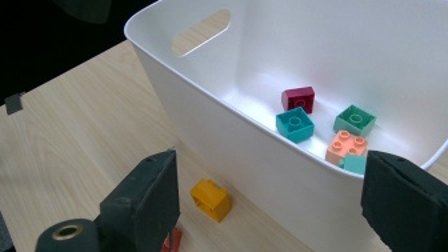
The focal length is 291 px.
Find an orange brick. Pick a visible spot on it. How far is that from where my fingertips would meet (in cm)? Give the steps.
Where the fingertips would meet: pixel (267, 165), depth: about 11.2 cm
Orange brick: pixel (211, 200), depth: about 26.6 cm
Ahead = object depth - fingertip depth = 26.6 - 11.2 = 15.4 cm
Right of the fingertips: about -4.0 cm
Down from the fingertips: about 4.1 cm
Straight-line distance = sqrt(ahead^2 + right^2 + down^2) = sqrt(15.4^2 + (-4.0)^2 + 4.1^2) = 16.4 cm
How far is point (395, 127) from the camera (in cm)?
30.8
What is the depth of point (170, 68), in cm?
20.0
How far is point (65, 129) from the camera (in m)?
0.39
